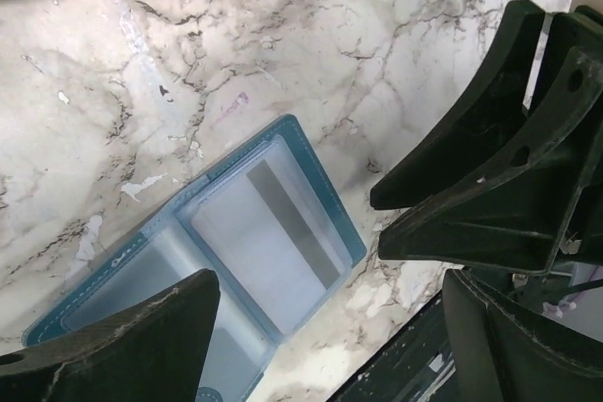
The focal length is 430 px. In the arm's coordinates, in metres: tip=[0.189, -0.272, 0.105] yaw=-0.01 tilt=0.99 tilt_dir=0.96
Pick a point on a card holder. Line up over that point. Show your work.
Card holder: at (256, 224)
Spot straight below the gripper: (225, 248)
Offset right in the picture ≈ 0.017 m
Offset up in the picture ≈ 0.011 m
Picture right, in the arm's axes = (cos(yaw), sin(yaw)) = (cos(-0.01), sin(-0.01)) = (1.000, -0.010)
Picture up, in the arm's axes = (-sin(yaw), cos(yaw)) = (0.010, 1.000)
Move = offset right × picture right + offset up × picture up = 0.017 × (1.000, -0.010) + 0.011 × (0.010, 1.000) = (0.017, 0.011) m
New position = tip + move = (0.189, -0.272) + (0.017, 0.011) = (0.206, -0.261) m
Distance to move = √(0.017² + 0.011²) = 0.02025 m
Already lined up (within 0.02 m)? 0.02025 ≥ 0.02, so no
